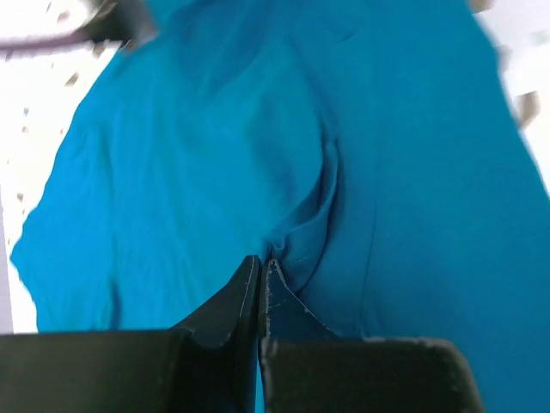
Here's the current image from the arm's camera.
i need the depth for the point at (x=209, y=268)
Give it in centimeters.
That's 22.9 centimeters.

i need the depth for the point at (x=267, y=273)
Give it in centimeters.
That's 12.1 centimeters.

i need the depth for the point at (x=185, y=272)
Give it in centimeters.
That's 24.0 centimeters.

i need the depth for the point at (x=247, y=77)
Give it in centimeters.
That's 22.1 centimeters.

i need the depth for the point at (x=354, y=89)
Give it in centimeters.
That's 18.3 centimeters.

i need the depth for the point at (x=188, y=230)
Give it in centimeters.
That's 24.0 centimeters.

